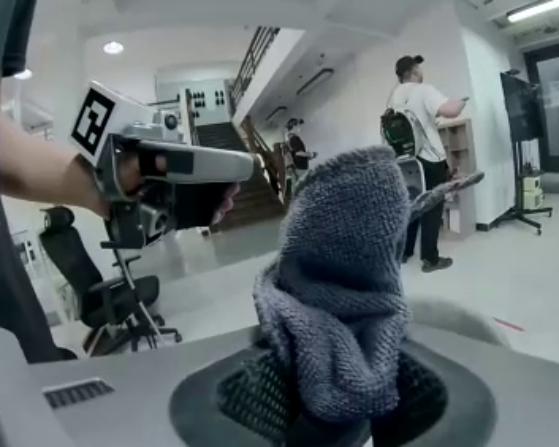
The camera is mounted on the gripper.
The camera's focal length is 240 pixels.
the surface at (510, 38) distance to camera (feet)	6.9
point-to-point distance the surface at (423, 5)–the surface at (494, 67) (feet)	4.2
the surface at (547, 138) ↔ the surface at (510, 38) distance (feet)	6.8
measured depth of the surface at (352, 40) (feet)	9.8
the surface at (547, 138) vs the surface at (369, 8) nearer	surface at (369, 8)
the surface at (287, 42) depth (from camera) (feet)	9.2
